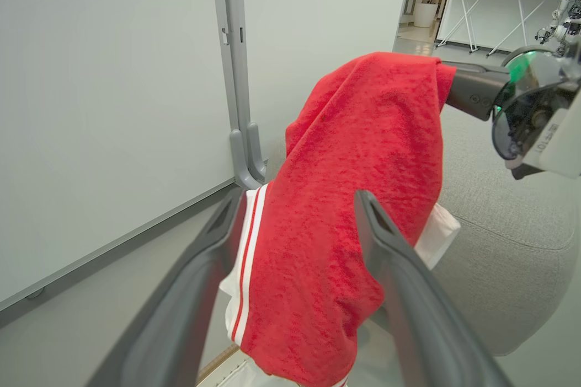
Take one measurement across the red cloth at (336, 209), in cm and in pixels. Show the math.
True size ≈ 26.7 cm
Opposite edges: (257, 364), (415, 56)
Size in pixels = √((415 - 257)² + (364 - 56)²) = 346 px
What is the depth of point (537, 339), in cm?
56.3
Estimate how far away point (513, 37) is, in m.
2.968
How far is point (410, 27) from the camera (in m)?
4.265
